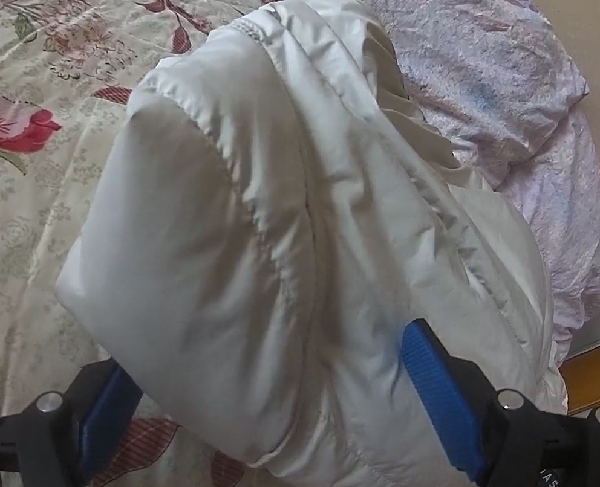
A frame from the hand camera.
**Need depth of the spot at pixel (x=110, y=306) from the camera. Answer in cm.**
7.7cm

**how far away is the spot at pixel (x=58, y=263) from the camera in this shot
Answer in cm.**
11.0cm

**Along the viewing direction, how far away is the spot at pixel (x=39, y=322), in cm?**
9.7cm

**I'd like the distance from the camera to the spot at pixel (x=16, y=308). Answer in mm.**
92mm

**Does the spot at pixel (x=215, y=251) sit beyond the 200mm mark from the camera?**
nope

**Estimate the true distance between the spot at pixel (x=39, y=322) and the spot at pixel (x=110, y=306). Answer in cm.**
4.6cm

